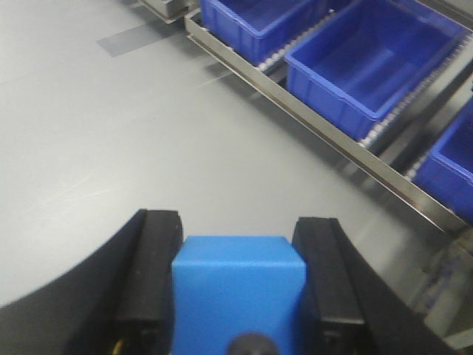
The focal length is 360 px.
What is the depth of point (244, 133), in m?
1.458
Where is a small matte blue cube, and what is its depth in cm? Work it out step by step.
Location: (239, 285)
Endpoints: (174, 295), (301, 295)
Span in the image = 301 - 174 = 127 px
Real span ~ 3.5 cm
Distance from the camera = focal length * real span / span in the image = 360 * 3.5 / 127 = 9.9 cm
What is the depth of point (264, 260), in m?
0.105
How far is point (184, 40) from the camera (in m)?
1.732
